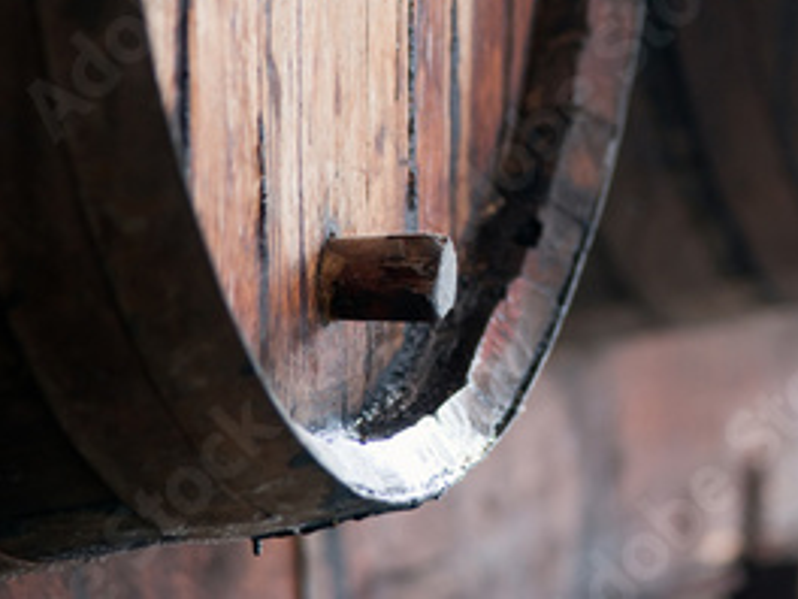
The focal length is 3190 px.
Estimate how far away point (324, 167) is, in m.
1.564
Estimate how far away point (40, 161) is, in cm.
138.7
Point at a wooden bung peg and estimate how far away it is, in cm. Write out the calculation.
Pixel: (388, 279)
Opposite edges: (321, 282), (454, 276)
Span in pixels = sqrt((454 - 321)^2 + (282 - 276)^2) = 133 px
Actual span ≈ 6.5 cm
Depth = focal length * actual span / span in pixels = 3190 * 6.5 / 133 = 155.9 cm
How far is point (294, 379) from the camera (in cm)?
155.8
